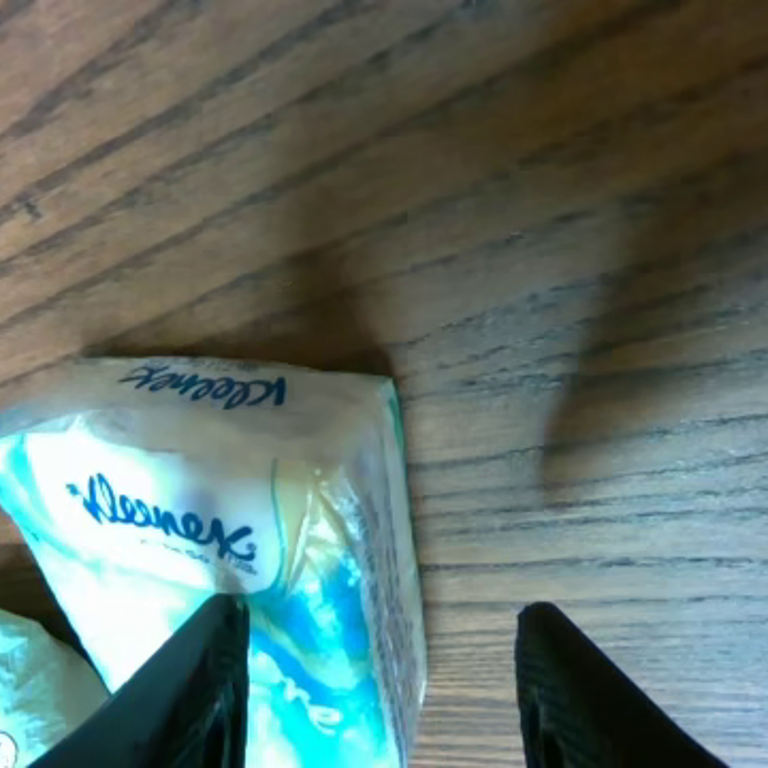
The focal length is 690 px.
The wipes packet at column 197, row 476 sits 35 mm from the gripper's fingertips.
